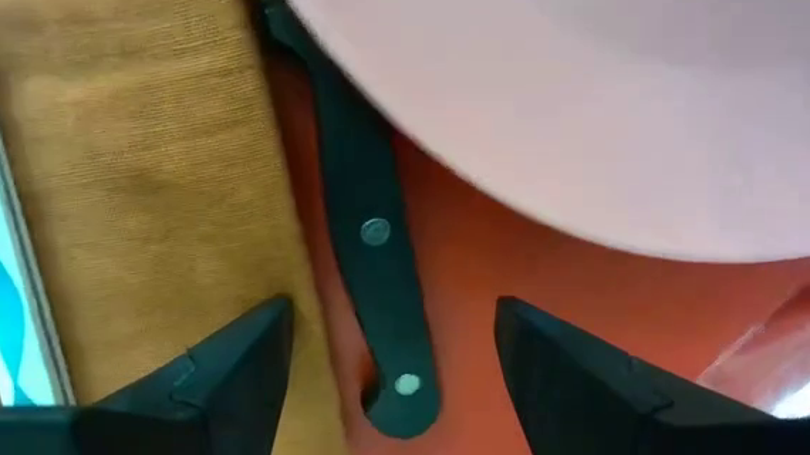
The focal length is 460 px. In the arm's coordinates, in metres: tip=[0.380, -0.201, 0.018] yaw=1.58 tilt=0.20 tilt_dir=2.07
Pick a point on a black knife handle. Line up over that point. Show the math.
Black knife handle: at (377, 286)
Spot straight below the gripper: (397, 314)
Gap right in the picture: about -0.006 m
Gap up in the picture: about 0.008 m
Picture right, in the arm's axes = (cos(yaw), sin(yaw)) = (cos(1.58), sin(1.58)) = (-0.009, 1.000)
Picture up, in the arm's axes = (-sin(yaw), cos(yaw)) = (-1.000, -0.009)
Move = gap right * picture right + gap up * picture up = -0.006 * (-0.009, 1.000) + 0.008 * (-1.000, -0.009) = (-0.008, -0.006) m
Target = tip + move = (0.380, -0.201) + (-0.008, -0.006) = (0.372, -0.207) m
Length of the move = sqrt((-0.008)^2 + (-0.006)^2) = 0.010 m
Lined up before moving (within 0.02 m)? 0.010 < 0.02, so yes
